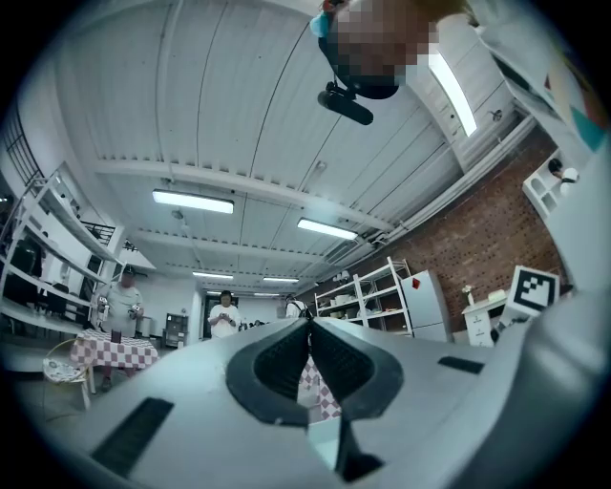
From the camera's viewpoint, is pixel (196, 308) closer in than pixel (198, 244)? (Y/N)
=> N.
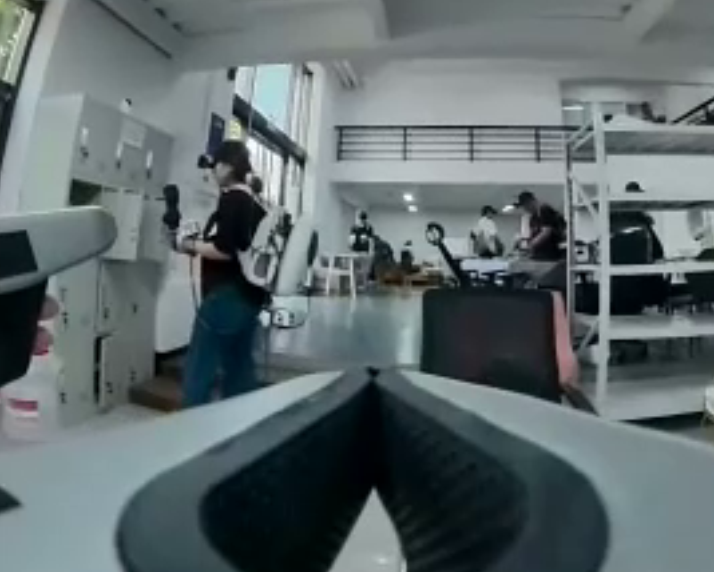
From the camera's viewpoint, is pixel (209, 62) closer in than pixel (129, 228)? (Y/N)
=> N.
